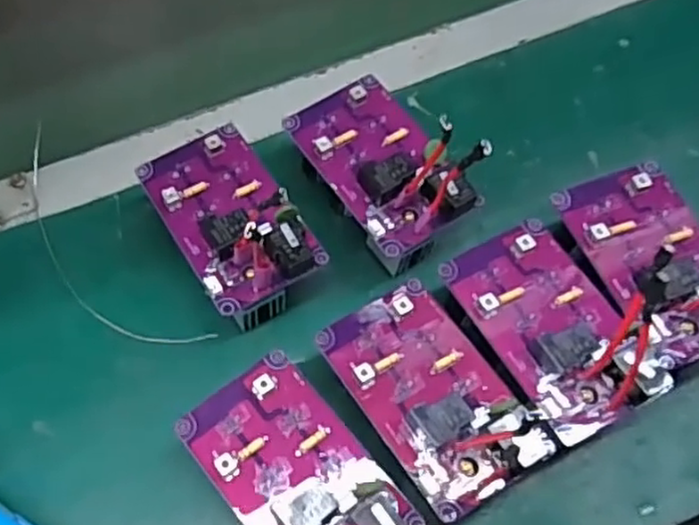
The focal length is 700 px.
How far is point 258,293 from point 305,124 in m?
0.14

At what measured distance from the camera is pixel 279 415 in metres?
0.42

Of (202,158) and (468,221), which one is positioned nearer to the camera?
(202,158)

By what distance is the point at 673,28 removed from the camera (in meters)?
0.68

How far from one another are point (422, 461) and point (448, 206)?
6.88 inches

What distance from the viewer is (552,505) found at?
46.7 cm

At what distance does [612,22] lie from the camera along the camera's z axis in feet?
2.21

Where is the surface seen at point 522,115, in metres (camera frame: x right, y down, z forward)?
(0.138, -0.119, 0.614)

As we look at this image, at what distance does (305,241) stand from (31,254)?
0.22m

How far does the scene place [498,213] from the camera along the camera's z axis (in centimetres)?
57.9

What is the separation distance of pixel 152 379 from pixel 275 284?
0.11 meters

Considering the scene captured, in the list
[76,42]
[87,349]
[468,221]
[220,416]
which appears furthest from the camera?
[76,42]

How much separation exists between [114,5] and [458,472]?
539 mm

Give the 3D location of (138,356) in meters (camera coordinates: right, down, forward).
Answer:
(-0.154, 0.069, 0.487)

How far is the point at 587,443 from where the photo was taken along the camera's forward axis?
0.50 meters

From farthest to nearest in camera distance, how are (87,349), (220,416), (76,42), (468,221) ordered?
(76,42) > (468,221) > (87,349) > (220,416)

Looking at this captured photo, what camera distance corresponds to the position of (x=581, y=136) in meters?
0.62

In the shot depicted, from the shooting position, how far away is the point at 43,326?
49.2 cm

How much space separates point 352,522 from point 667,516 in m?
0.22

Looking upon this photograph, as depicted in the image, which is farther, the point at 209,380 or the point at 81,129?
the point at 81,129

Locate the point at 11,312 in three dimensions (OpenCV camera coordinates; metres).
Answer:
(-0.255, 0.038, 0.494)

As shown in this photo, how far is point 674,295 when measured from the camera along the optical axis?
47.8 cm

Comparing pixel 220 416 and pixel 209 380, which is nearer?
pixel 220 416
